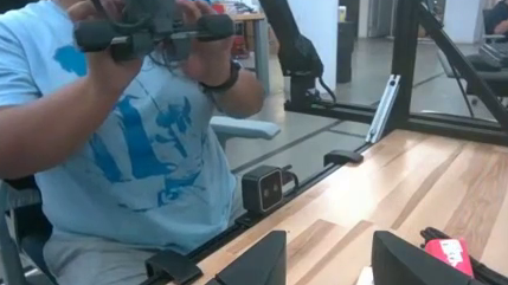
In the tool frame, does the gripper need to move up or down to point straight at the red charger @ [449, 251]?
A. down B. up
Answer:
A
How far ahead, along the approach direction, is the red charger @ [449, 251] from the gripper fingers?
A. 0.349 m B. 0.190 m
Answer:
B
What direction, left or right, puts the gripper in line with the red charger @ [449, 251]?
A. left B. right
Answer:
B
